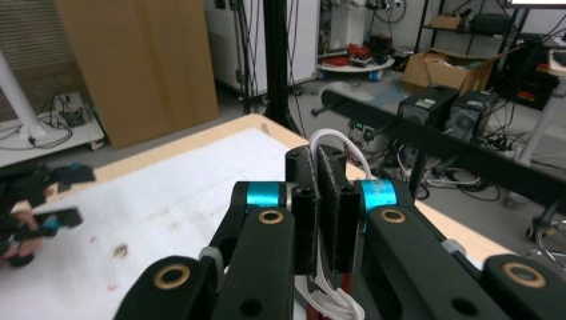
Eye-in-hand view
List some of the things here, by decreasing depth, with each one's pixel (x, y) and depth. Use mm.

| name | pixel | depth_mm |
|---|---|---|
| small cardboard box | [445, 20] | 2606 |
| black metal shelf | [466, 30] | 2537 |
| white cabinet | [228, 32] | 2191 |
| small cardboard box | [465, 74] | 2120 |
| black computer tower | [467, 120] | 1514 |
| black computer tower | [430, 106] | 1467 |

